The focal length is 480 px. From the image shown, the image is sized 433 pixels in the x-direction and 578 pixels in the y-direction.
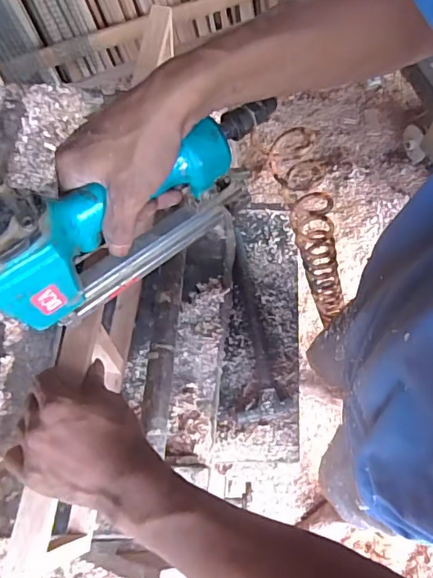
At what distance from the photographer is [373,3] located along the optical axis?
1.003 feet

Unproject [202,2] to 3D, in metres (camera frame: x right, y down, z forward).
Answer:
(-0.026, -1.003, 1.641)

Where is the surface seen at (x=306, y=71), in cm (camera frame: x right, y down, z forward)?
(6.8, -15.8, 33.0)

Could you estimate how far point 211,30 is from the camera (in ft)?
5.498

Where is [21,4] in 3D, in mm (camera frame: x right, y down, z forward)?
(-558, -864, 1516)

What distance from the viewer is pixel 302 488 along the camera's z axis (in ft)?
3.923

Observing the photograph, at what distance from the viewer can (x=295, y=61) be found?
322 millimetres

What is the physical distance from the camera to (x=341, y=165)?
149.7cm

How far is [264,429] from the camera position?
0.766m

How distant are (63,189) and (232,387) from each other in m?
0.523

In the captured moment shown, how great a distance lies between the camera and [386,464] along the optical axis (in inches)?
19.09

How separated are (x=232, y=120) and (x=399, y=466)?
0.364 meters

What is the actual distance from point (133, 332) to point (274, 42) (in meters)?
0.505

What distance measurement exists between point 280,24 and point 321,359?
65.9 centimetres

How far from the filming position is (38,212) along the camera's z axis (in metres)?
0.317

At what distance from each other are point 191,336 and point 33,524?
343 mm

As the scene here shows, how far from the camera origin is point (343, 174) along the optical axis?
147.5 centimetres
